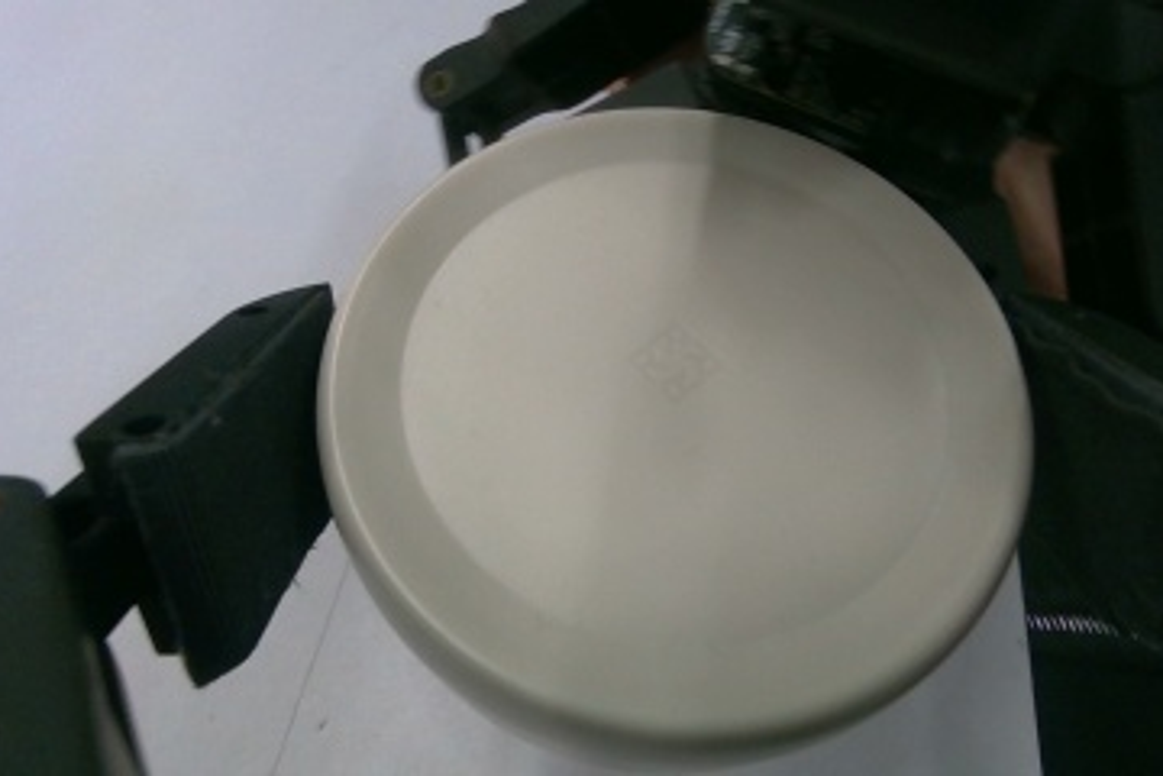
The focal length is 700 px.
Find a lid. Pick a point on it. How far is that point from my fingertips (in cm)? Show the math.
Where the fingertips would meet: at (648, 358), depth ~ 10.8 cm
Lid: at (676, 438), depth ~ 8.0 cm
Forward = object depth - fingertip depth = 8.0 - 10.8 = -2.8 cm
Right of the fingertips ~ 0.2 cm
Down from the fingertips ~ 1.0 cm
Total distance = sqrt(forward**2 + right**2 + down**2) = sqrt((-2.8)**2 + 0.2**2 + 1.0**2) = 3.0 cm
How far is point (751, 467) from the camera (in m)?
0.079
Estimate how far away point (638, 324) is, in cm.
8.6
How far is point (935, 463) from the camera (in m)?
0.080
